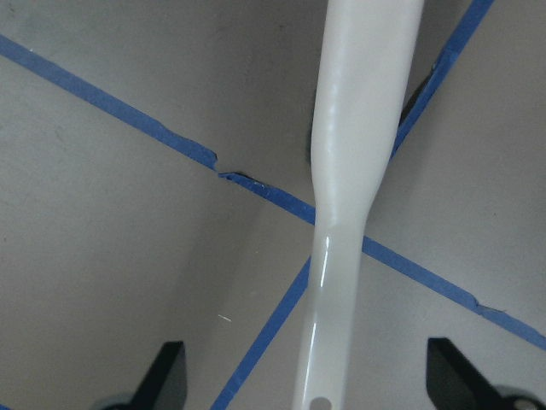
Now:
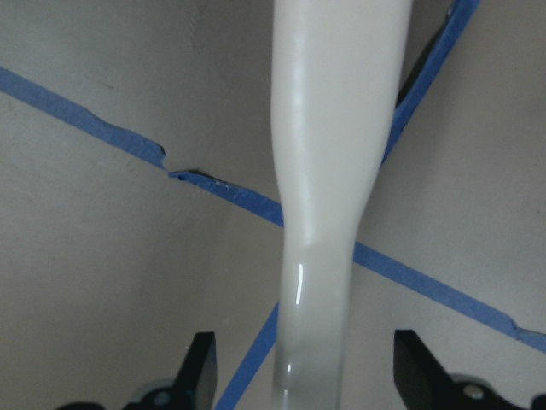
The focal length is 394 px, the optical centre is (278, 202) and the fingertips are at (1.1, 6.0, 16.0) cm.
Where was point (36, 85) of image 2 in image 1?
[121, 102]
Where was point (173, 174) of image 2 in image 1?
[222, 175]
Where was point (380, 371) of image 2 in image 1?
[371, 337]
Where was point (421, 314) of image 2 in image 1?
[406, 292]
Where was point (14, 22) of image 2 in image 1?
[111, 56]
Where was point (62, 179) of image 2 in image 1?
[133, 176]
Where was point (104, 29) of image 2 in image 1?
[179, 63]
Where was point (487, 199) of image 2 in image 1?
[458, 203]
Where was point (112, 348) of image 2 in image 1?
[158, 313]
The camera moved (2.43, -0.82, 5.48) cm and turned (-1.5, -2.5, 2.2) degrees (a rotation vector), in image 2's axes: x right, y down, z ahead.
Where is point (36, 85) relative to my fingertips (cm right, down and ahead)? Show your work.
In image 1: (121, 102)
Lens distortion: small
Without the rotation = (121, 102) rotated by (1.5, 2.5, -2.2) degrees = (136, 98)
Parallax in x = 136 - 36 = 100 px
Pixels from centre = 136 - 278 = -142 px
Depth = (focal length * move right - pixels from centre * move ahead) / parallax = (394 * 2.43 - (-142) * 5.48) / 100 = (957.42 - (-778.16)) / 100 = 1735.58 / 100 = 17.4 cm
Right of the camera = (x - centre x) * depth / focal length = (36 - 278) * 17.4 / 394 = -10.7 cm
Down from the camera = (y - centre y) * depth / focal length = (85 - 202) * 17.4 / 394 = -5.2 cm
From the fingertips = (right, down, depth) - fingertips = (-10.7, -5.2, 17.4) - (1.1, 6.0, 16.0) = (-11.8, -11.2, 1.4) cm
Would the fingertips close on that exact spot? no
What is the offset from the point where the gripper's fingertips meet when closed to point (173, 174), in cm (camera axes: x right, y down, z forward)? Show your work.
In image 1: (222, 175)
Lens distortion: small
Without the rotation = (222, 175) rotated by (1.5, 2.5, -2.2) degrees = (238, 167)
Parallax in x = 238 - 173 = 65 px
Pixels from centre = 238 - 278 = -40 px
Depth = (focal length * move right - pixels from centre * move ahead) / parallax = (394 * 2.43 - (-40) * 5.48) / 65 = (957.42 - (-219.2)) / 65 = 1176.62 / 65 = 18.1 cm
Right of the camera = (x - centre x) * depth / focal length = (173 - 278) * 18.1 / 394 = -4.8 cm
Down from the camera = (y - centre y) * depth / focal length = (174 - 202) * 18.1 / 394 = -1.3 cm
From the fingertips = (right, down, depth) - fingertips = (-4.8, -1.3, 18.1) - (1.1, 6.0, 16.0) = (-5.9, -7.3, 2.1) cm
Would the fingertips close on that exact spot? no
